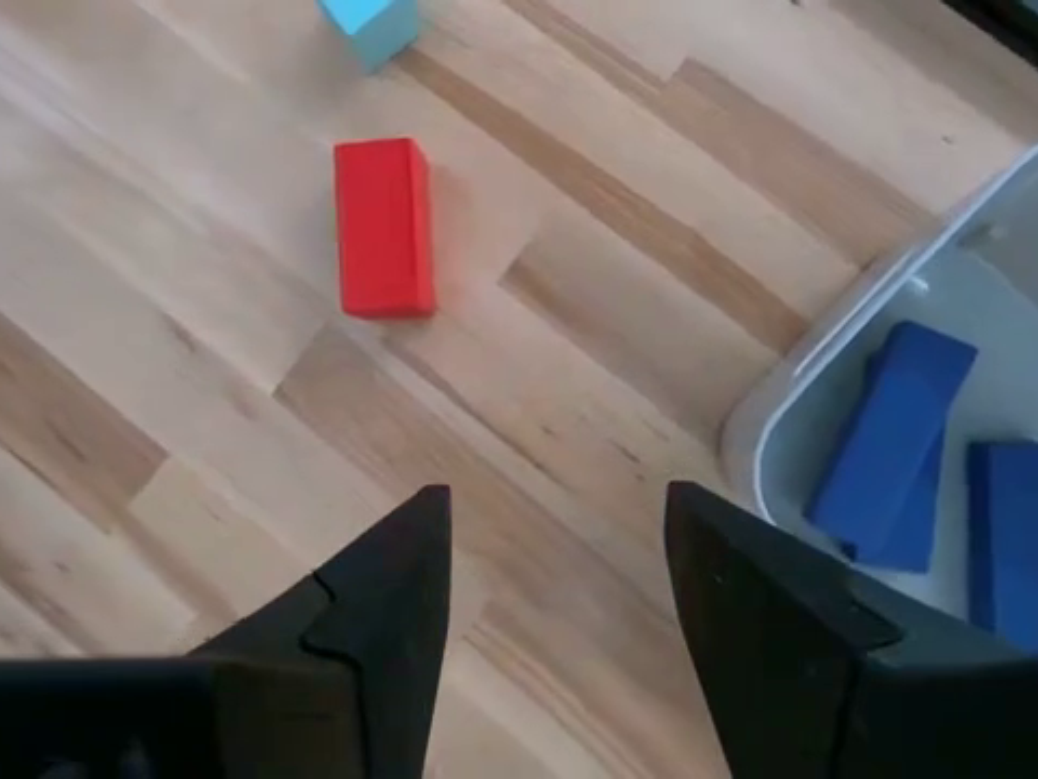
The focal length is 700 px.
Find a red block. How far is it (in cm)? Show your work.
Position in the image: (383, 169)
Opposite edges: (379, 142), (389, 317)
Apparent size = sqrt((389 - 379)**2 + (317 - 142)**2) = 175 px
Real size ~ 6.2 cm
Depth = focal length * real size / apparent size = 700 * 6.2 / 175 = 24.8 cm
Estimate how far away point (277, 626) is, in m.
0.064
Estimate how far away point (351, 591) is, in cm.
7.0
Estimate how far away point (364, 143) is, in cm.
24.8
